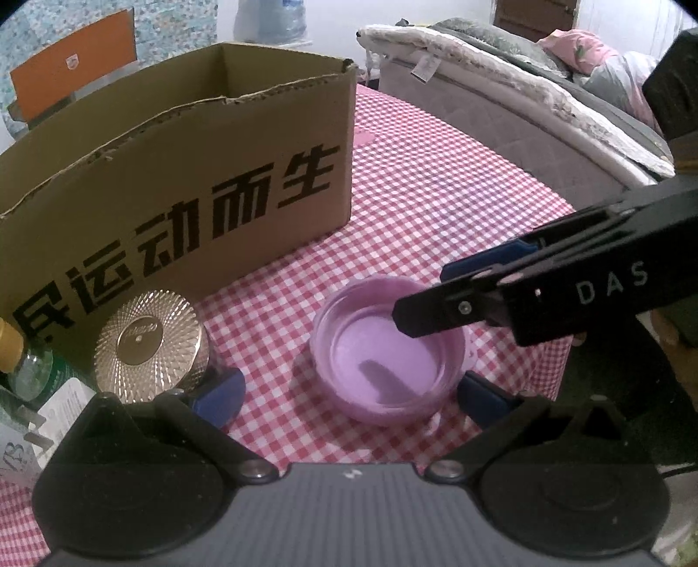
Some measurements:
Measure how far the gold-capped jar at (148, 344) and the open cardboard box at (183, 174) are from each other. Report lengths in centimeters. Round it. Write numbers in words.
Answer:
Seven centimetres.
Farther one, the gold-capped jar at (148, 344) or point (355, 374)?
Answer:
Point (355, 374).
Is the open cardboard box at (183, 174) more than 20 centimetres from where the picture was taken?
Answer:
No.
Compare the depth of the shallow purple lid at (388, 353) and the red-and-white checked tablecloth at (436, 209). Which is farther?
Answer:
The red-and-white checked tablecloth.
Can you tell how far point (429, 383) is from the camera? Report lengths in centimeters. Round it. Write numbers in words.
Answer:
Fourteen centimetres.
What's the camera's distance to point (433, 291)? Report lengths in centimeters. Round it. Write numbers in words.
Answer:
Eleven centimetres.
Compute the depth of point (499, 178) in camera coordinates. Report lengths in centimeters. Round it. Write numbers in words.
Answer:
Twenty-six centimetres.
In this photo, does point (521, 73) lie less than 30 centimetres from the point the shot was taken from?
Answer:
No.
